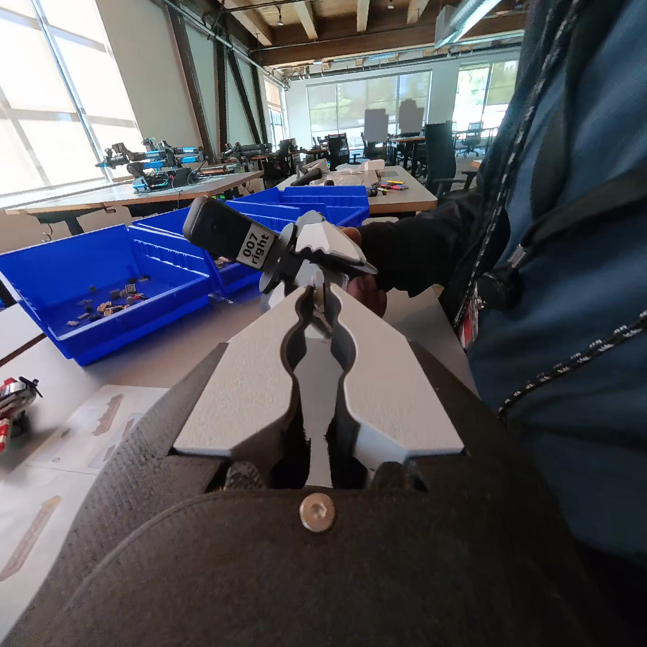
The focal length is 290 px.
Operator: What's the depth of the spot at pixel x=144, y=170 in this frame?
A: 141 cm
B: 210 cm
Robot: B
Operator: Quick one: depth of the spot at pixel x=167, y=34?
A: 410 cm
B: 199 cm
Robot: A
Operator: The spot at pixel x=59, y=182 and the spot at pixel x=325, y=381: distance?
A: 374 cm
B: 177 cm
Robot: A
Operator: Please report the distance between the lens and the spot at pixel x=248, y=335.
A: 20 cm
B: 10 cm
Robot: B
Operator: From the spot at pixel x=144, y=170, how far is the spot at pixel x=530, y=427?
A: 127 cm
B: 573 cm
C: 270 cm
D: 60 cm
Robot: C
Operator: From where this photo was taken, how far away is the spot at pixel x=325, y=381?
A: 19 cm
B: 31 cm
C: 48 cm
Robot: B
